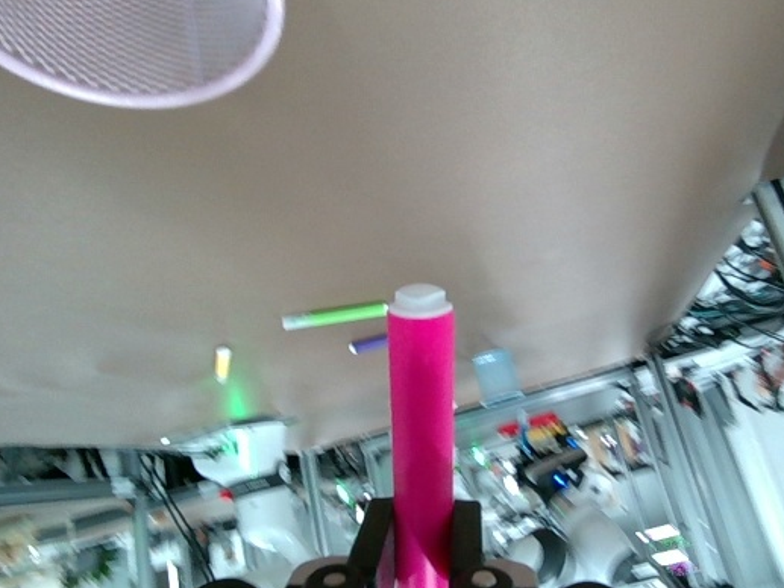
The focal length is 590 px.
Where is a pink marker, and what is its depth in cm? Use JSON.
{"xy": [419, 312], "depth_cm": 12.5}
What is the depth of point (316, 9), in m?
0.298
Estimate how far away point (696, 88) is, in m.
0.458
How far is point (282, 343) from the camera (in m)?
0.804
